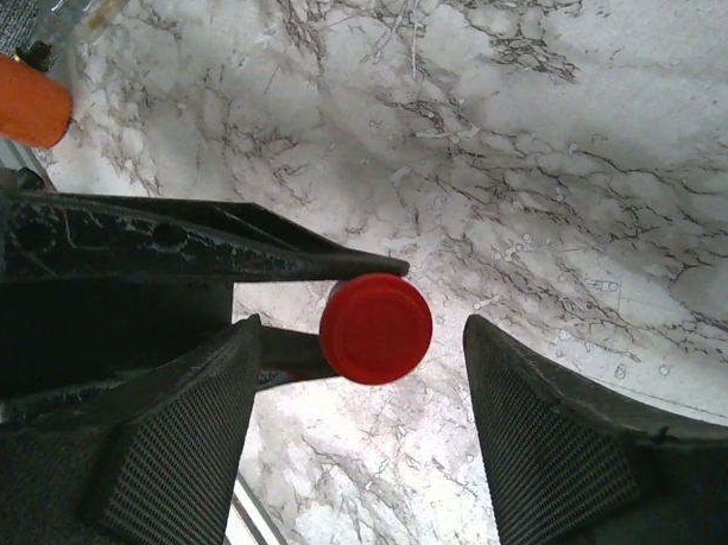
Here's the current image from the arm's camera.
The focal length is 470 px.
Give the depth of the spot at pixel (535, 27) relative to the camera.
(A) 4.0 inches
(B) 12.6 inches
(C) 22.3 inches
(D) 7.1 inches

B

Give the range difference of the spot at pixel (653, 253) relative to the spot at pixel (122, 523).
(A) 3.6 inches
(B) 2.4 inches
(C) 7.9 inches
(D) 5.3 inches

C

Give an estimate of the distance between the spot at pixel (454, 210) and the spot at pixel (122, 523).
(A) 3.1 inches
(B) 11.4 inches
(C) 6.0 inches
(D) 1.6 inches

B

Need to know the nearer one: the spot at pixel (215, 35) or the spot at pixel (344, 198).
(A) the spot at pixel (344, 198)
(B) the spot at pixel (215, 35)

A

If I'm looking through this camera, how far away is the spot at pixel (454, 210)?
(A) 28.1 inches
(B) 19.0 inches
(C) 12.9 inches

C

